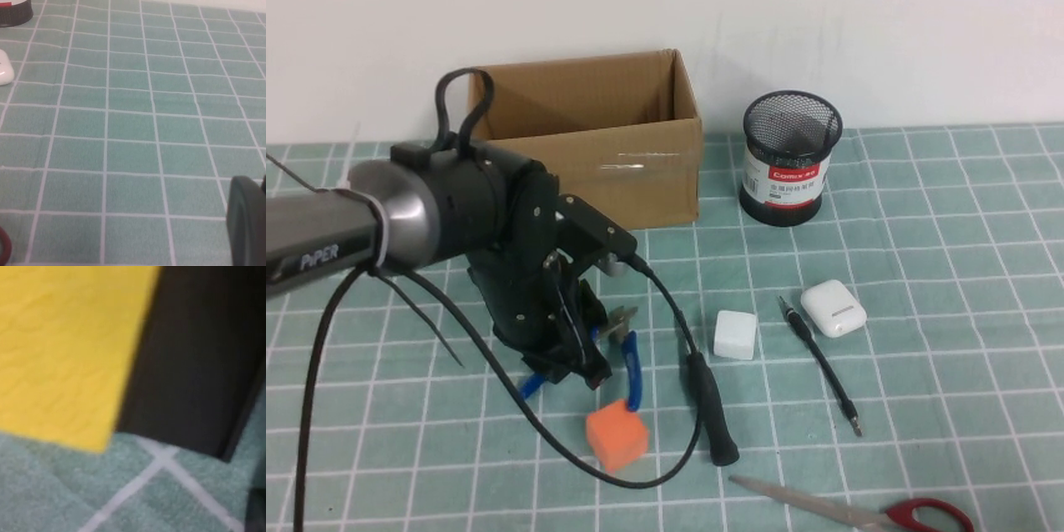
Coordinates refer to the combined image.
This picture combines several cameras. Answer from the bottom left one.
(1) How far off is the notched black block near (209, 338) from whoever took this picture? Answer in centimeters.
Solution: 10.4
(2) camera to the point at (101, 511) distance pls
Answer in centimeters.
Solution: 12.9
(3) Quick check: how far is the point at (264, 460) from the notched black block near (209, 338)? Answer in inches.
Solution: 1.5
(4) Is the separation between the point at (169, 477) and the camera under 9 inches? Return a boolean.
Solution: true
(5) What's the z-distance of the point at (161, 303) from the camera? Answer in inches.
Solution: 4.0
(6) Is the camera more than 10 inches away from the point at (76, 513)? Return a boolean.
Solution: false
